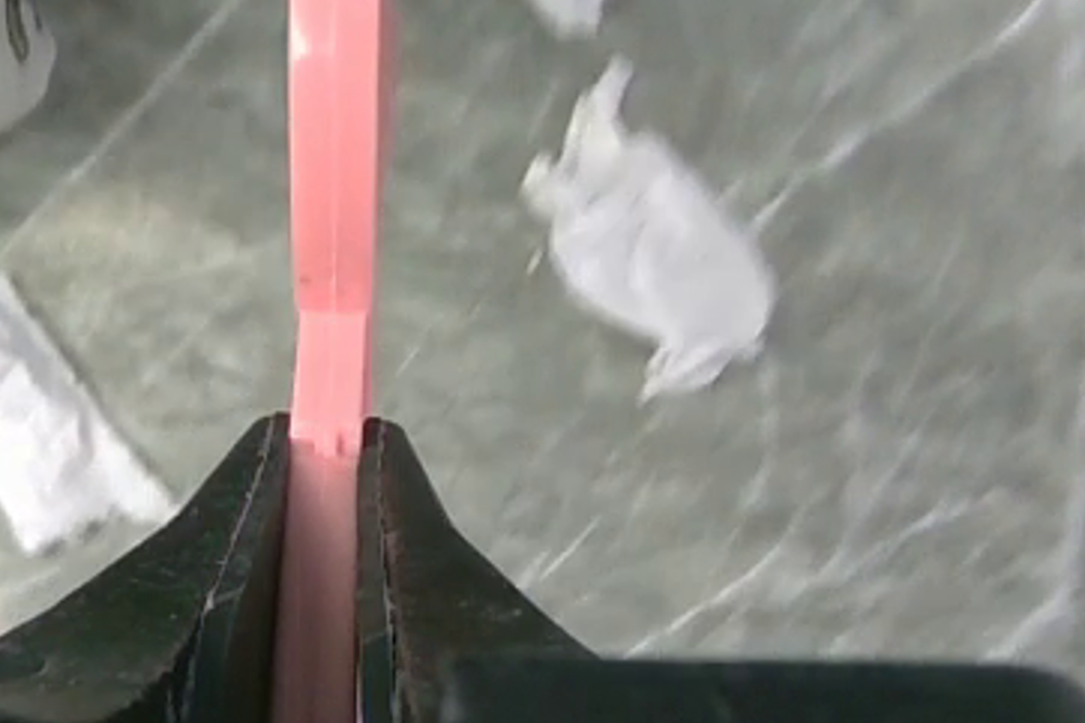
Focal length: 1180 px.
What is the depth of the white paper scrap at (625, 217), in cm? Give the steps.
Real size ≈ 10.4 cm
Opposite edges: (567, 133), (727, 361)
Size in pixels = √((727 - 567)² + (361 - 133)²) = 279 px
Distance from the camera = focal length × real size / size in pixels = 1180 × 10.4 / 279 = 44.0 cm
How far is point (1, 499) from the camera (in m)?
0.43
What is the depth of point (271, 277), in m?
0.45
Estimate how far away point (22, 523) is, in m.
0.43
